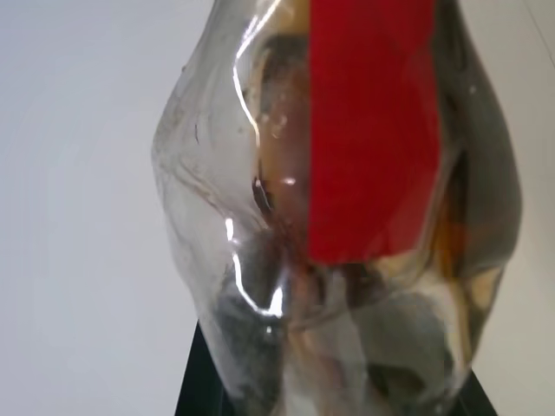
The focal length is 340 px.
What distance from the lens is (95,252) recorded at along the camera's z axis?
0.331m
